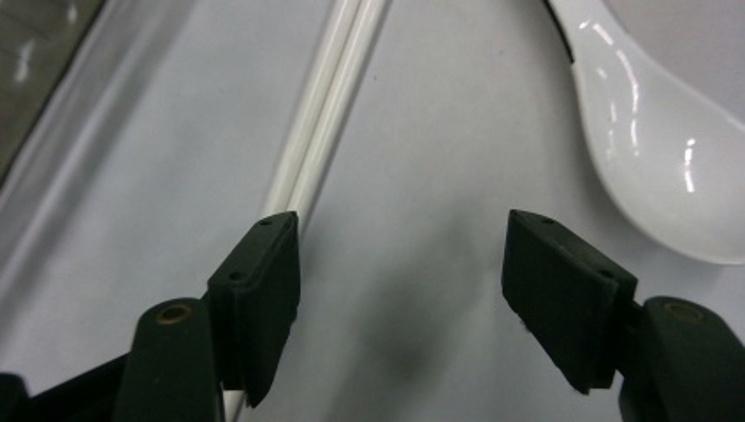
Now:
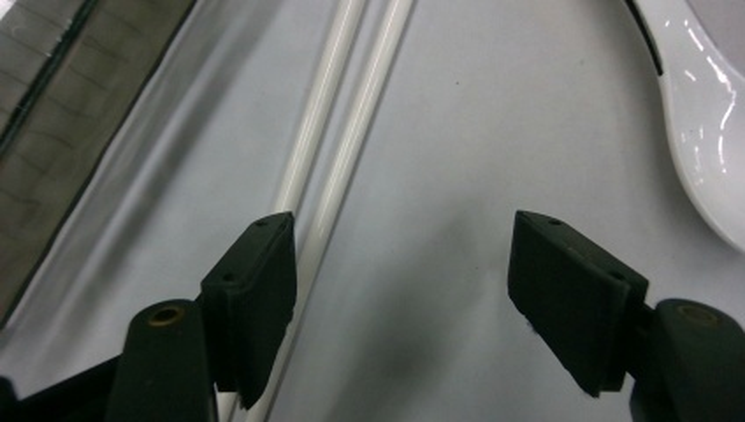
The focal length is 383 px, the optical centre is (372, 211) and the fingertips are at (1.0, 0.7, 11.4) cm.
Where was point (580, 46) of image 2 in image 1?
[499, 36]
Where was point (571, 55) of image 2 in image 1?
[491, 46]
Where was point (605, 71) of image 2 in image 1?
[524, 60]
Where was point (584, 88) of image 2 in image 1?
[504, 79]
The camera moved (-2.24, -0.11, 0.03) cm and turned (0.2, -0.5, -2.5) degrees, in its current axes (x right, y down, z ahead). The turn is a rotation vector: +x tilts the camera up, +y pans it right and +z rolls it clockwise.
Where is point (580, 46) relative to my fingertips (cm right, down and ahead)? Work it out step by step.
Same point in image 1: (499, 36)
Lens distortion: small
Without the rotation = (499, 36) rotated by (-0.2, 0.5, 2.5) degrees = (510, 43)
Disparity in x = 510 - 580 = -70 px
Pixels from centre = 510 - 372 = 138 px
Depth = (focal length * move right - pixels from centre * move ahead) / disparity = (383 * (-2.24) - 138 * 0.03) / (-70) = (-857.92 - 4.14) / (-70) = -862.06 / (-70) = 12.3 cm
Right of the camera = (x - centre x) * depth / focal length = (580 - 372) * 12.3 / 383 = 6.7 cm
Down from the camera = (y - centre y) * depth / focal length = (46 - 211) * 12.3 / 383 = -5.3 cm
From the fingertips = (right, down, depth) - fingertips = (6.7, -5.3, 12.3) - (1.0, 0.7, 11.4) = (5.7, -6.0, 0.9) cm
Would closing now pinch that exact spot? no
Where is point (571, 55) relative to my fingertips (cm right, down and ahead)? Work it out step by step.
Same point in image 1: (491, 46)
Lens distortion: small
Without the rotation = (491, 46) rotated by (-0.2, 0.5, 2.5) degrees = (502, 53)
Disparity in x = 502 - 571 = -69 px
Pixels from centre = 502 - 372 = 130 px
Depth = (focal length * move right - pixels from centre * move ahead) / disparity = (383 * (-2.24) - 130 * 0.03) / (-69) = (-857.92 - 3.9) / (-69) = -861.82 / (-69) = 12.5 cm
Right of the camera = (x - centre x) * depth / focal length = (571 - 372) * 12.5 / 383 = 6.5 cm
Down from the camera = (y - centre y) * depth / focal length = (55 - 211) * 12.5 / 383 = -5.1 cm
From the fingertips = (right, down, depth) - fingertips = (6.5, -5.1, 12.5) - (1.0, 0.7, 11.4) = (5.5, -5.8, 1.1) cm
Would closing now pinch that exact spot? no
